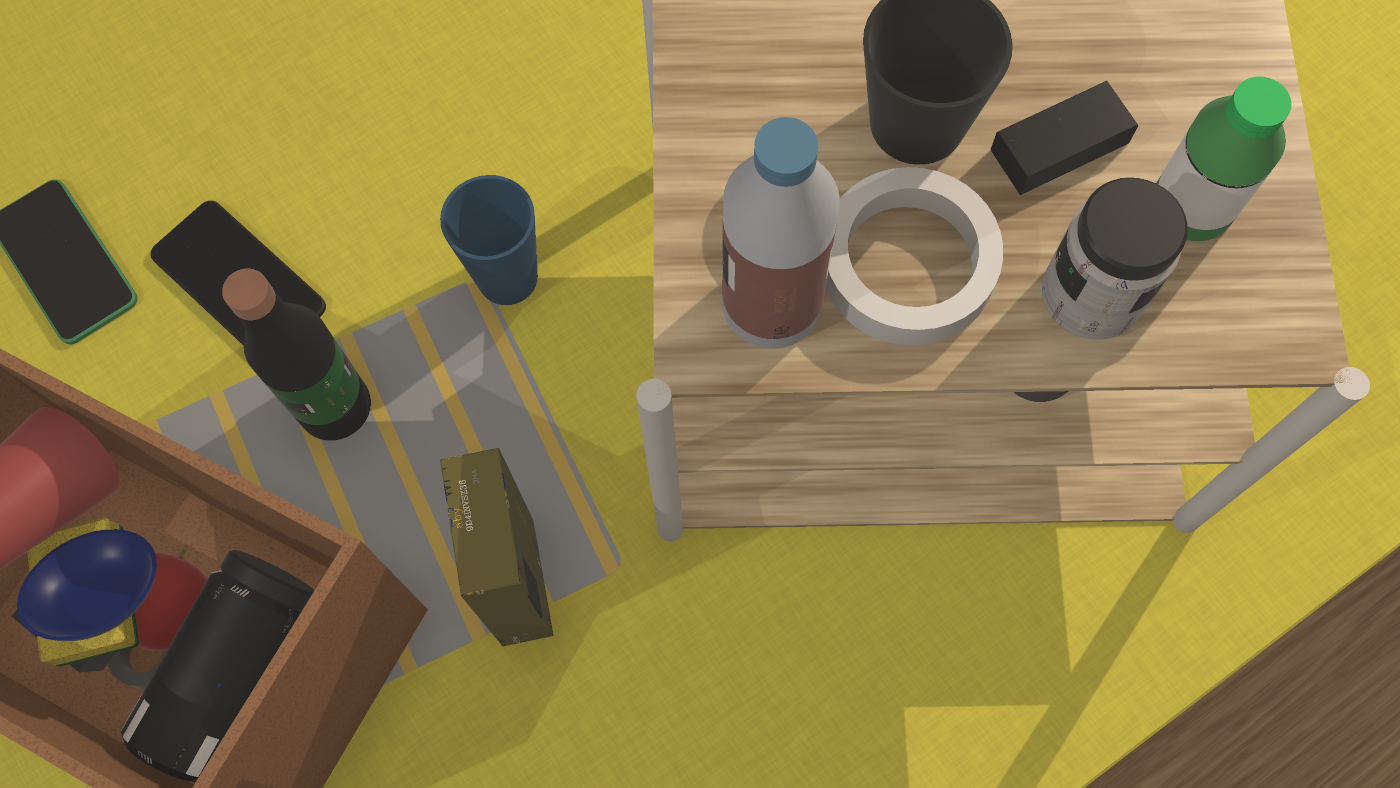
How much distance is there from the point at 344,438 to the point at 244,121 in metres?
0.31

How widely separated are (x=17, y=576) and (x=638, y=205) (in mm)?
572

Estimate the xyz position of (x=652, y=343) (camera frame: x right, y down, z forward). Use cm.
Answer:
(-3.9, -4.1, 117.1)

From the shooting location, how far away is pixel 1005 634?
108.8cm

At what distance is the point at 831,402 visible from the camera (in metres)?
0.98

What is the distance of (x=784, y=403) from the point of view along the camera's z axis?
3.231 feet

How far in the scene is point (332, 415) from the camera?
109.8cm

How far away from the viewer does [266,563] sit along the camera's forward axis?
1006mm

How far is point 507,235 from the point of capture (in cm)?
117.3

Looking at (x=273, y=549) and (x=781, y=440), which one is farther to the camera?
(x=273, y=549)

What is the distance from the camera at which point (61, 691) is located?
1078 millimetres

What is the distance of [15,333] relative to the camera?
1.18m

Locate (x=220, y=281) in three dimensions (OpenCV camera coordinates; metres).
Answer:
(-0.398, -0.093, 1.185)

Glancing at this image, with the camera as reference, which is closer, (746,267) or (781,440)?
(746,267)

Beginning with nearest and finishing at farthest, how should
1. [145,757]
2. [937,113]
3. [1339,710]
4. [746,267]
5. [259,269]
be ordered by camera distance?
[746,267] < [937,113] < [145,757] < [259,269] < [1339,710]

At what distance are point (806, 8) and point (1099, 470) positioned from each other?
44.7cm

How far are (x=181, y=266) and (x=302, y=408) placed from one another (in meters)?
0.21
